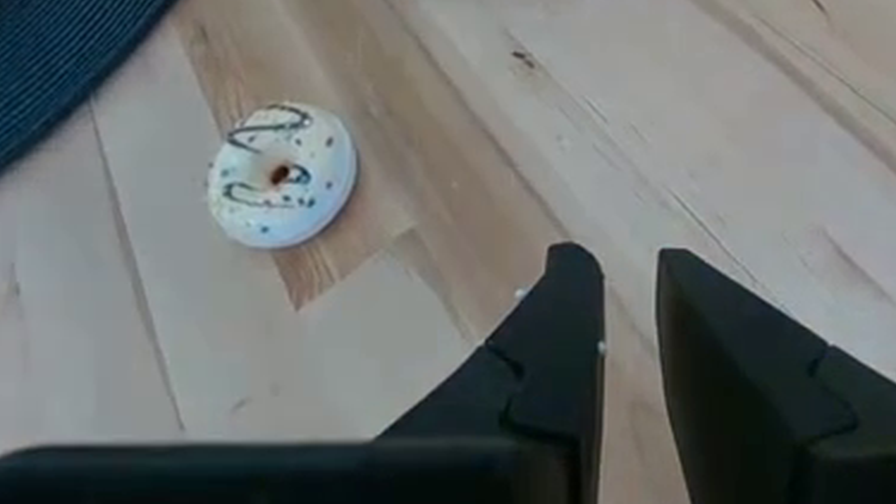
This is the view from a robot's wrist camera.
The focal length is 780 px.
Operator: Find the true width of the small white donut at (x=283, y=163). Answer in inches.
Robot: 1.8
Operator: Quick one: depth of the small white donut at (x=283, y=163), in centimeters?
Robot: 23.9
